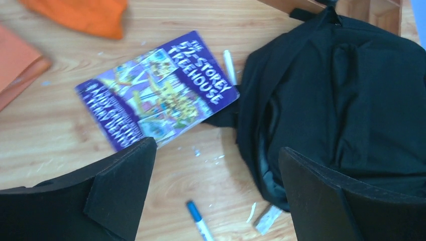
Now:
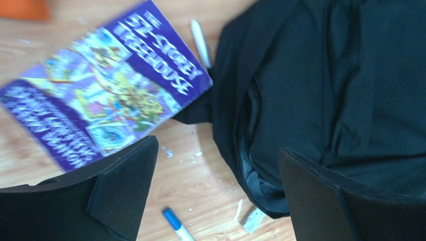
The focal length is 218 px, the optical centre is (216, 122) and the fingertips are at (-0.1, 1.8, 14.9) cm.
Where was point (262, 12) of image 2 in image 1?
[282, 46]
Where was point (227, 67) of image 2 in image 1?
[252, 85]
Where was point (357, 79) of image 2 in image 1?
[356, 103]
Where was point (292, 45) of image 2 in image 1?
[303, 73]
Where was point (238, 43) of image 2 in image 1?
[261, 68]
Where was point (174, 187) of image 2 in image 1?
[198, 183]
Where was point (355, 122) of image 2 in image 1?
[355, 139]
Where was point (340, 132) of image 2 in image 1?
[342, 147]
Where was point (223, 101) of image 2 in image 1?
[247, 111]
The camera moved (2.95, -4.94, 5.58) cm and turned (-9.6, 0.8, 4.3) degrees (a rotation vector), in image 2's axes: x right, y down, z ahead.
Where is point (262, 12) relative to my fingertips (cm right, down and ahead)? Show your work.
Same point in image 1: (282, 46)
Lens distortion: small
With the camera's turn undone = (282, 46) rotated by (9.6, -0.8, -4.3) degrees = (276, -3)
Shift in y = -3 - 12 = -15 px
Pixels from centre = -3 - 122 = -125 px
Depth = (focal length · move down - pixels from centre · move ahead) / shift = (218 · (-4.94) - (-125) · 5.58) / (-15) = (-1076.92 - (-697.5)) / (-15) = -379.42 / (-15) = 25.3 cm
Right of the camera = (x - centre x) · depth / focal length = (262 - 216) · 25.3 / 218 = 5.3 cm
Down from the camera = (y - centre y) · depth / focal length = (12 - 122) · 25.3 / 218 = -12.8 cm
Offset = (right, down, depth) - fingertips = (5.3, -12.8, 25.3) - (-0.1, 1.8, 14.9) = (5.4, -14.6, 10.4) cm
Between the fingers? no
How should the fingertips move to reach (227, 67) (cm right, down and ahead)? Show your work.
Same point in image 1: (252, 85)
Lens distortion: small
With the camera's turn undone = (252, 85) rotated by (9.6, -0.8, -4.3) degrees = (246, 43)
Shift in y = 43 - 67 = -24 px
Pixels from centre = 43 - 122 = -79 px
Depth = (focal length · move down - pixels from centre · move ahead) / shift = (218 · (-4.94) - (-79) · 5.58) / (-24) = (-1076.92 - (-440.82)) / (-24) = -636.1 / (-24) = 26.5 cm
Right of the camera = (x - centre x) · depth / focal length = (227 - 216) · 26.5 / 218 = 1.3 cm
Down from the camera = (y - centre y) · depth / focal length = (67 - 122) · 26.5 / 218 = -6.7 cm
Offset = (right, down, depth) - fingertips = (1.3, -6.7, 26.5) - (-0.1, 1.8, 14.9) = (1.4, -8.5, 11.6) cm
Between the fingers? no
